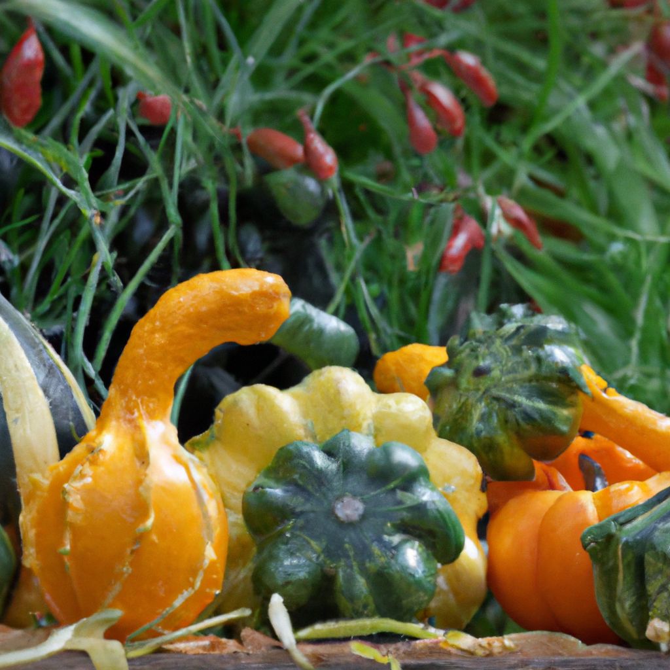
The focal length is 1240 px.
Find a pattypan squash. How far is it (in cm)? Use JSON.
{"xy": [317, 424], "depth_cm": 54.5}
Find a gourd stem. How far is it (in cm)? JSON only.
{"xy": [190, 337], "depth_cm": 50.2}
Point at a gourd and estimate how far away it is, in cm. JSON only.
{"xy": [144, 473], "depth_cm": 47.3}
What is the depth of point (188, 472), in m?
0.486
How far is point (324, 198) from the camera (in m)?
0.697
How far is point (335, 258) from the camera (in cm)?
72.0
